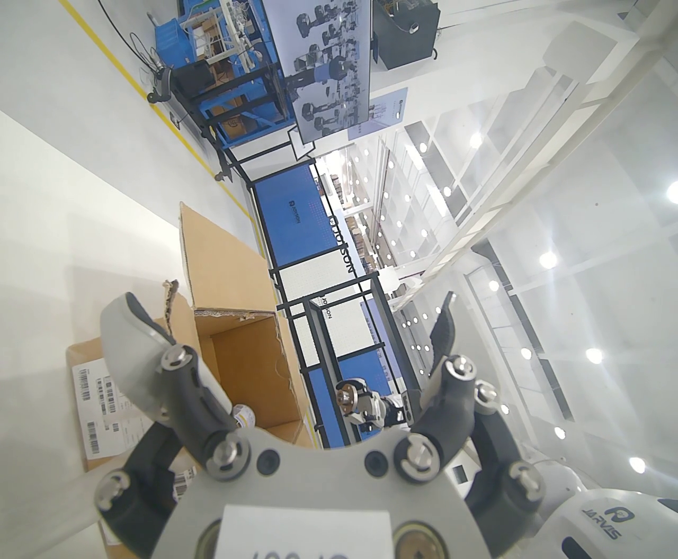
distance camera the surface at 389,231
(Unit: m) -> 5.334 m
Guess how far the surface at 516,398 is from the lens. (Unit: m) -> 4.829 m
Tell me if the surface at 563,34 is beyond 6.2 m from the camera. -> no
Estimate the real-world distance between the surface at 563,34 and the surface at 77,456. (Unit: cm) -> 572.8 cm
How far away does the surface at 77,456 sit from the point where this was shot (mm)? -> 223 mm
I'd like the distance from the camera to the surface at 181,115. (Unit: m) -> 2.336 m
